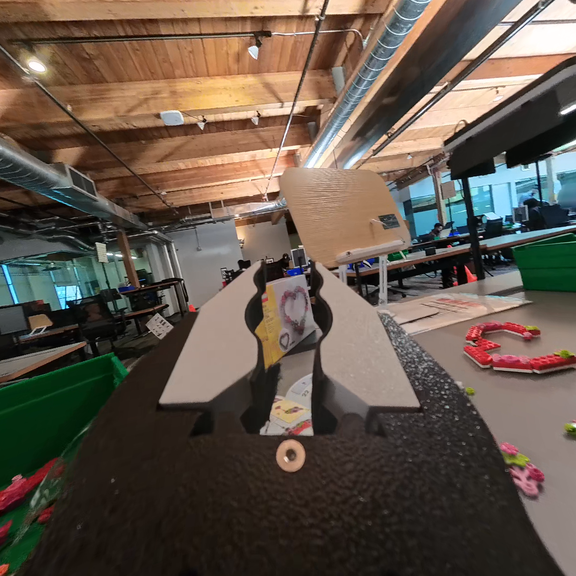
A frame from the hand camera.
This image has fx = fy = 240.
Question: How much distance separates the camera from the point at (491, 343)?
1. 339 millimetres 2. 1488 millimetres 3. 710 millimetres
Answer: 1

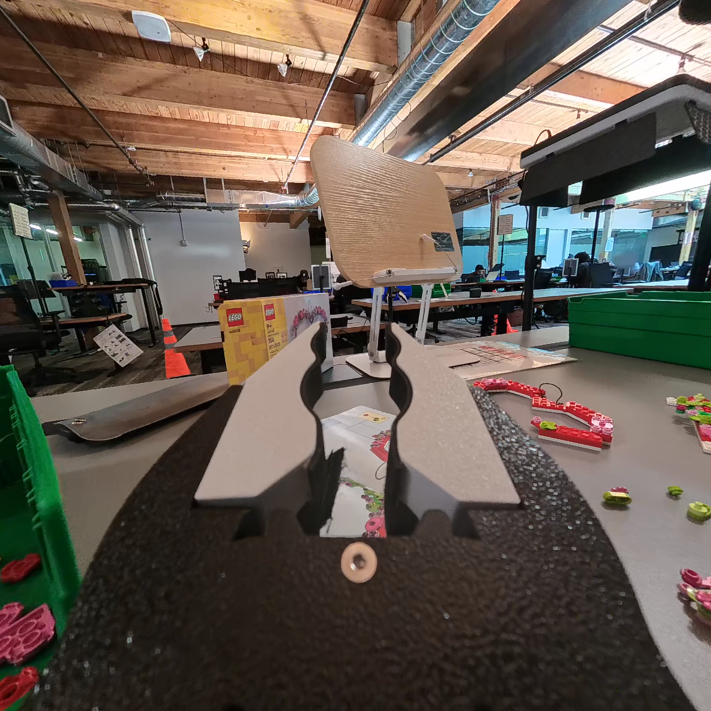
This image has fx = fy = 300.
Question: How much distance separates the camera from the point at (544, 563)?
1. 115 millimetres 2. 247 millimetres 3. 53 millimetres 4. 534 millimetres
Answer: 3

